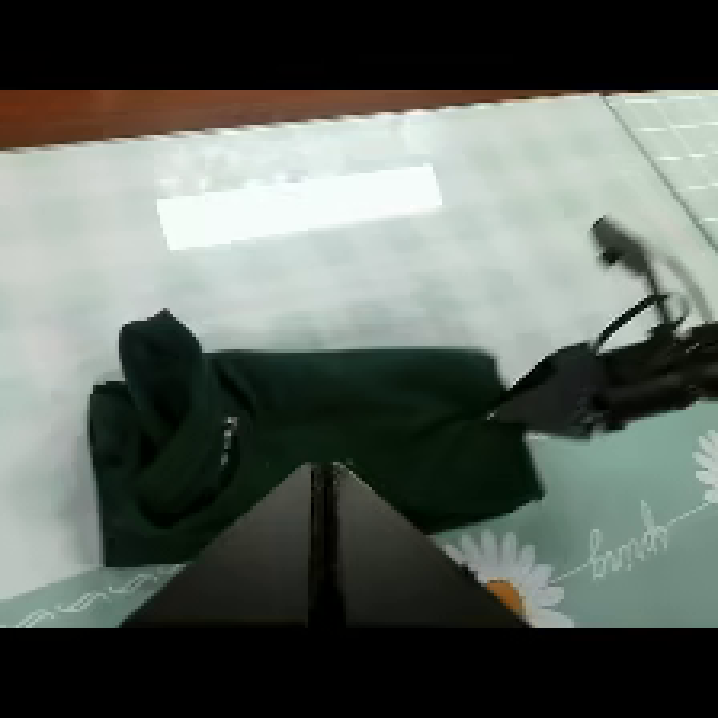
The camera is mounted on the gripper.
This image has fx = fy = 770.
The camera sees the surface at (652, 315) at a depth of 788 millimetres.
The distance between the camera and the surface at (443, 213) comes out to 771 millimetres.
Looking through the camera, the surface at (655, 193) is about 892 millimetres away.
